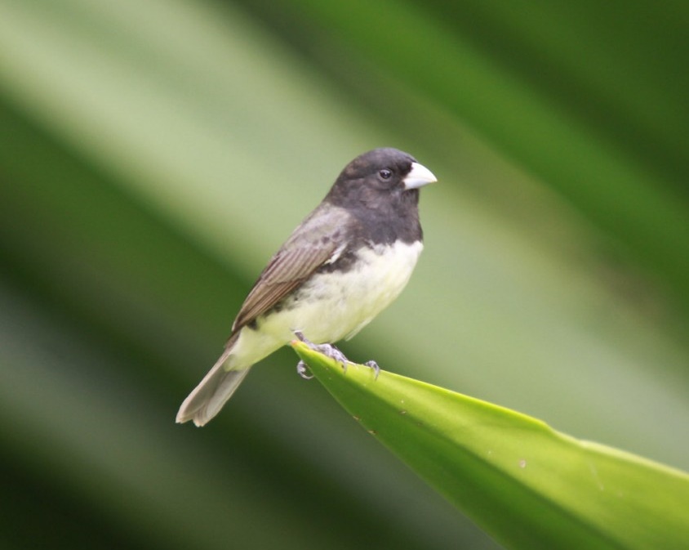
For this photo, is the spot at <536, 293> or the small bird @ <326, 273> closer to the camera? Return JSON. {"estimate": "spot at <536, 293>"}
Next: the spot at <60, 258> or the spot at <424, 371>, which is closer to the camera? Return JSON. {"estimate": "spot at <424, 371>"}
What is the distance between the camera and the spot at <164, 193> in centimetres? A rough figure will do. Return JSON. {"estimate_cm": 34}
